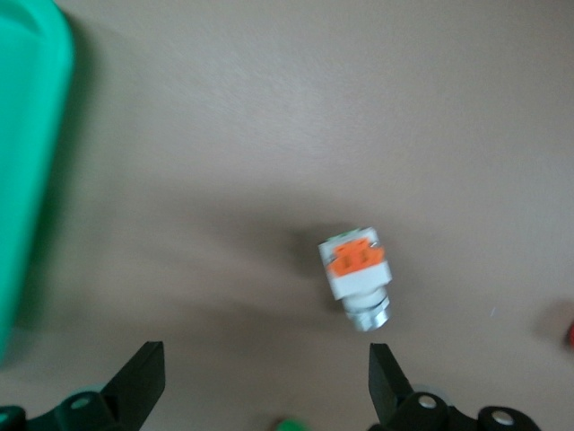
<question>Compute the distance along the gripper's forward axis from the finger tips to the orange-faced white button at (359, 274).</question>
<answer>2.9 inches</answer>
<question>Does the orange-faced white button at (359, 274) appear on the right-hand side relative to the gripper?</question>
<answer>yes</answer>
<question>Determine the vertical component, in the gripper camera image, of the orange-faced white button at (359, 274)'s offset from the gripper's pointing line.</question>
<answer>up by 0.7 inches</answer>
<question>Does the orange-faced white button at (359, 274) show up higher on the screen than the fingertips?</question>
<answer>yes</answer>
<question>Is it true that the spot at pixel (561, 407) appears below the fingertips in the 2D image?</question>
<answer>yes</answer>
